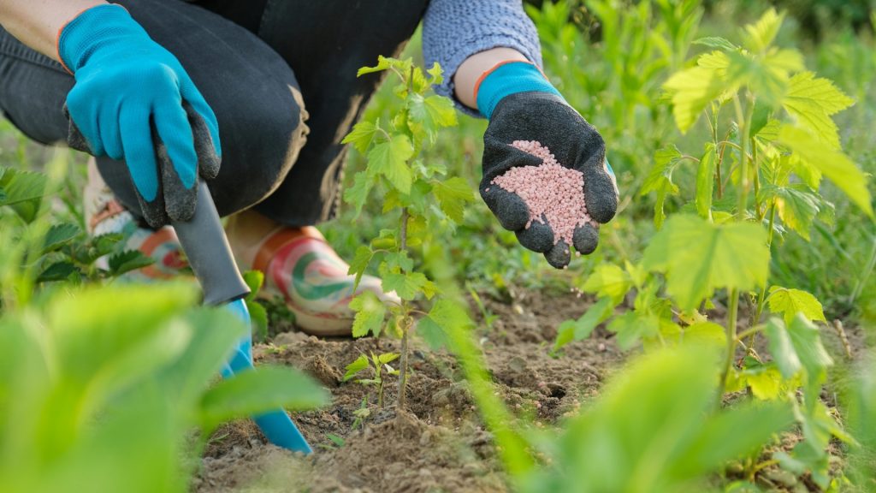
Estimate how far from the lens the green leaf located at (259,394) is. Report lengths in cm. Digits only.
Answer: 81.6
what is distance between the green leaf located at (259,394) and the young plant stem located at (406,316)
Report lengths in cm. Digits only.
Answer: 36.4
